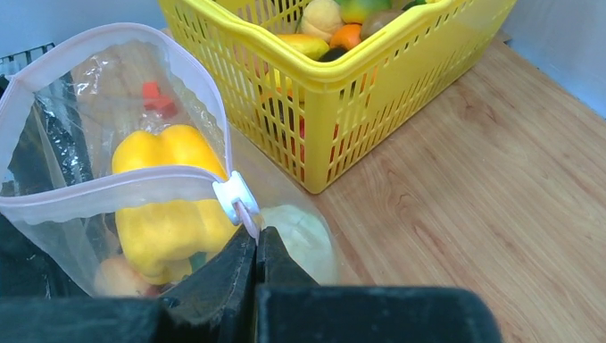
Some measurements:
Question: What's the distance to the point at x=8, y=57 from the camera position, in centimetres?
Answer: 67.6 cm

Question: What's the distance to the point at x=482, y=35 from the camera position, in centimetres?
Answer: 52.8 cm

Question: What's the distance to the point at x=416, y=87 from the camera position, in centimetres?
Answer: 47.9 cm

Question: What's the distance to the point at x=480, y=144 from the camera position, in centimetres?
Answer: 56.2 cm

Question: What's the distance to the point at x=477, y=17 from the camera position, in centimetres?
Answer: 44.9 cm

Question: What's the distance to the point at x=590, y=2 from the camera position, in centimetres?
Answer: 57.8 cm

